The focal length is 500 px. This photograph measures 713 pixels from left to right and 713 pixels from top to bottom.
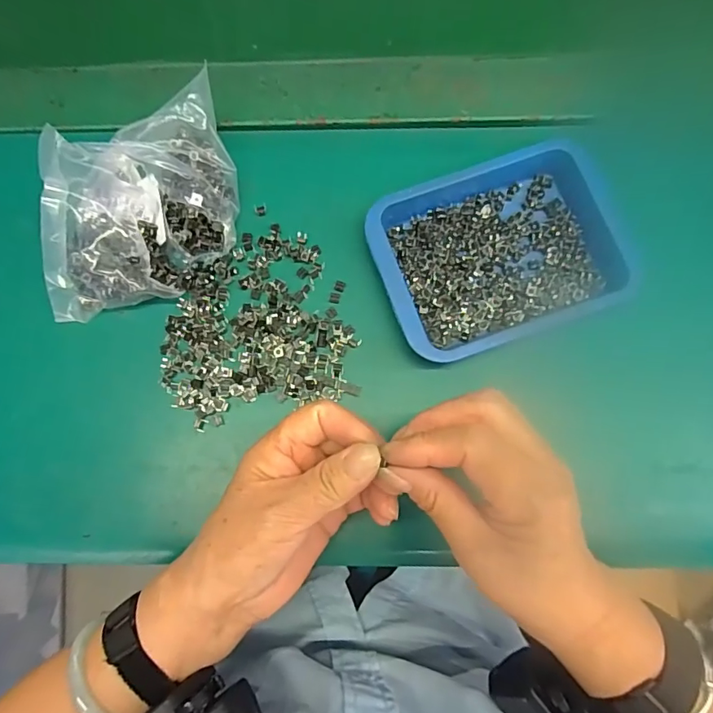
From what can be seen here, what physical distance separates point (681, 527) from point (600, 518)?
0.05 metres

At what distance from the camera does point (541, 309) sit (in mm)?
336

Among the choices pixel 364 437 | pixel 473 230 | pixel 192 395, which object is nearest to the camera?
pixel 364 437

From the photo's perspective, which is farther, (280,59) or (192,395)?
(280,59)

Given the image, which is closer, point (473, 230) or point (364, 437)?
point (364, 437)

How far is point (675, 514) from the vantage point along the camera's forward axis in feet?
1.05

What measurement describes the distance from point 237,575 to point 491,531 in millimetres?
117

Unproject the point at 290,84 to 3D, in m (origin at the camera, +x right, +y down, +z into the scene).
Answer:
(-0.050, -0.197, 0.376)

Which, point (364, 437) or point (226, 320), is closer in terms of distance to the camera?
point (364, 437)

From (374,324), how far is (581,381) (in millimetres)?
146

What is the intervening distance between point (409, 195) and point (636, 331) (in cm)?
18.3

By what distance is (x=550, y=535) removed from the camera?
20.8 centimetres

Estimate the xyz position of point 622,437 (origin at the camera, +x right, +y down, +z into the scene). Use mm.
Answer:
(174, 55, 337)

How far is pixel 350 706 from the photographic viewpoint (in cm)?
25.1

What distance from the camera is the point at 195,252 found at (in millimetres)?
339

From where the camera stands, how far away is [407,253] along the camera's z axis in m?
0.35

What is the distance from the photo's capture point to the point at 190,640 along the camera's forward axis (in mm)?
233

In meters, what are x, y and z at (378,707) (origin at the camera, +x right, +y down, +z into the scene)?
(0.011, 0.187, 0.254)

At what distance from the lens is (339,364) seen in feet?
1.08

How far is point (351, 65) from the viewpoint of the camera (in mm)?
380

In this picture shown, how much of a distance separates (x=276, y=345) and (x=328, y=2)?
273 millimetres

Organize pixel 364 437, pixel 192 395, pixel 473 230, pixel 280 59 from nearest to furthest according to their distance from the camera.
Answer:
1. pixel 364 437
2. pixel 192 395
3. pixel 473 230
4. pixel 280 59

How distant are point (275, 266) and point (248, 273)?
0.02 metres
